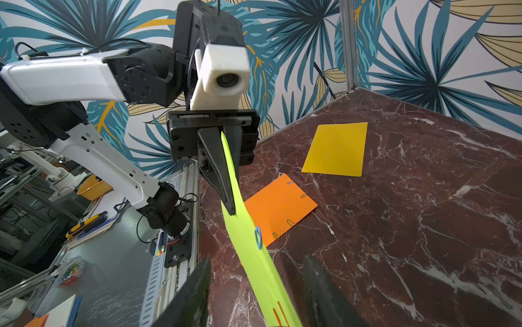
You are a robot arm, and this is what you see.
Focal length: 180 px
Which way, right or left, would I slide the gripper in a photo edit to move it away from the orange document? left
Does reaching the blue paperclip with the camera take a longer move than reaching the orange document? no
